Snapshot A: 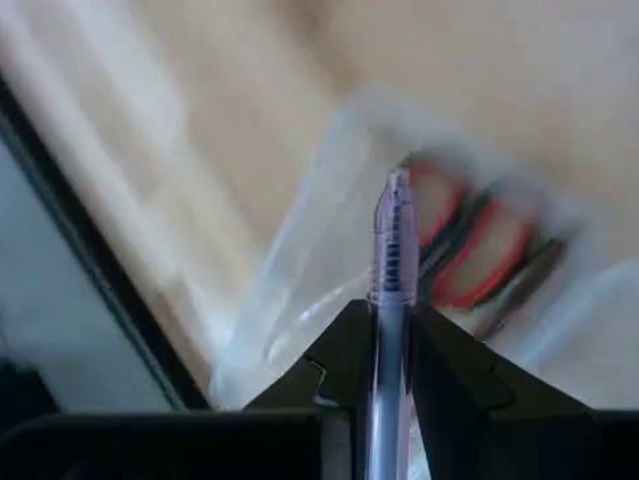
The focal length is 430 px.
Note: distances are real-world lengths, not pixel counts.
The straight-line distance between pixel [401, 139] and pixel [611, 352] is 172 millimeters.
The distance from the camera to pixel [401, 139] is 275 millimeters.
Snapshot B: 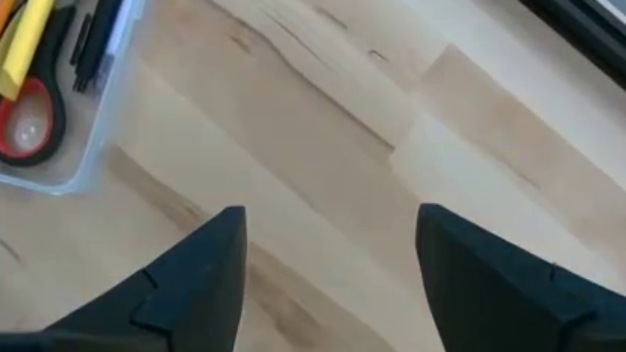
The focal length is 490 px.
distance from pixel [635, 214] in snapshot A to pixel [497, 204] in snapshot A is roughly 69 millimeters
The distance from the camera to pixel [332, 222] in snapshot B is 276 millimeters.
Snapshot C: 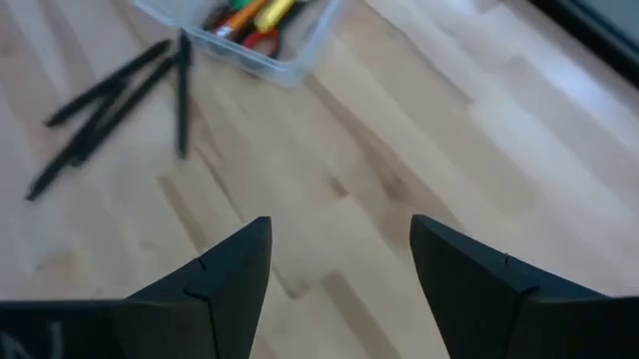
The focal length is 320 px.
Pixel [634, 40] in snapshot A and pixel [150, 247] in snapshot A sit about 386 millimeters from each other.
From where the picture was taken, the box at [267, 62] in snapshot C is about 296 millimeters away.
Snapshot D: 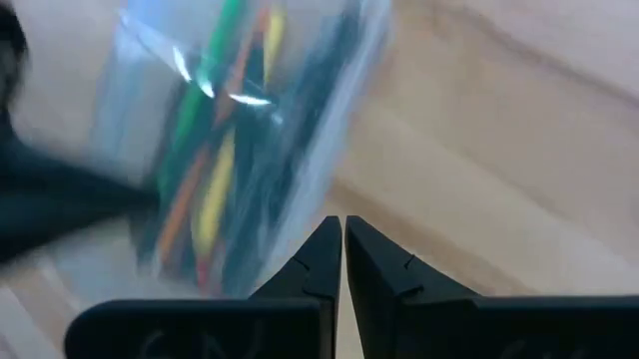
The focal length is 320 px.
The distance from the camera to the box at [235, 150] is 192 millimeters.
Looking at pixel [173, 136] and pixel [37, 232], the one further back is pixel [173, 136].
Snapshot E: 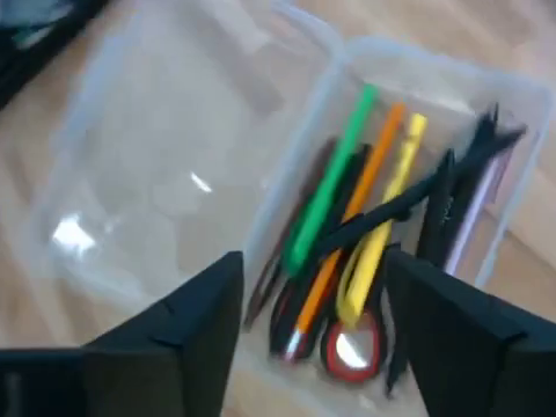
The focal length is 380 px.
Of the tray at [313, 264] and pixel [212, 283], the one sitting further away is the tray at [313, 264].
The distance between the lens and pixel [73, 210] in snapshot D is 127 millimeters.
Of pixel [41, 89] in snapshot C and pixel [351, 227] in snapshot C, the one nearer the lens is pixel [351, 227] in snapshot C.
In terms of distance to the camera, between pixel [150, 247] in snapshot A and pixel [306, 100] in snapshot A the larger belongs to pixel [150, 247] in snapshot A.
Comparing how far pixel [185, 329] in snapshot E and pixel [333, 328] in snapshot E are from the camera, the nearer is pixel [185, 329] in snapshot E.
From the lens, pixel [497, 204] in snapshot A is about 245 millimeters away.
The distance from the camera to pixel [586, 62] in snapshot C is 305 millimeters.
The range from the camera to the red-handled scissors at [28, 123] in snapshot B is 253 millimeters.
